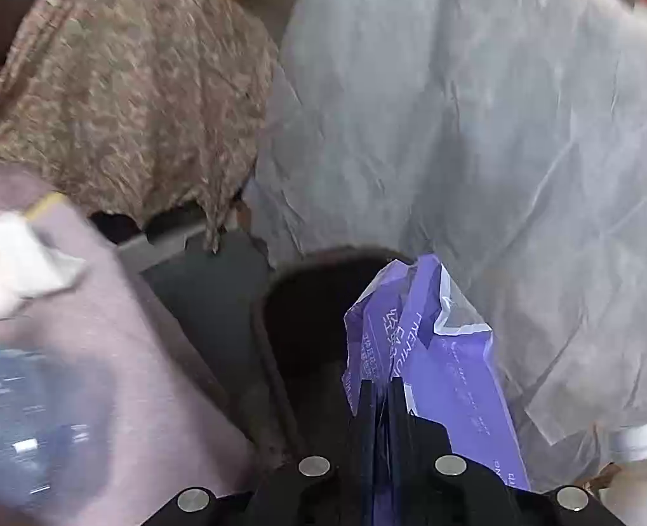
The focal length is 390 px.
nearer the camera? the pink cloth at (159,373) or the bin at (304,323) the pink cloth
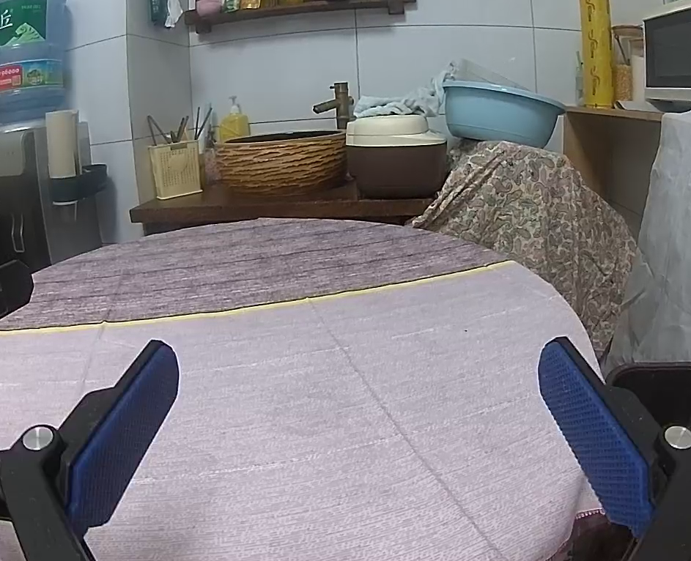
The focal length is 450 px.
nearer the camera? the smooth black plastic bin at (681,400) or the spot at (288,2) the smooth black plastic bin at (681,400)
